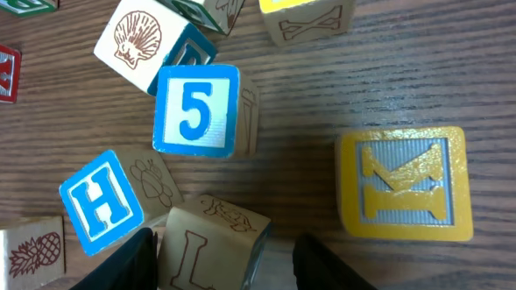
Question: In comparison with the blue-edged cube at <207, 98>, is the yellow cube at <402, 165> positioned left or right in the photo? Format: JSON
Answer: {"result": "right"}

Question: To place the blue-edged cube at <207, 98> at the yellow cube at <402, 165>, would a person move it down or up in the picture? Format: JSON
Answer: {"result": "down"}

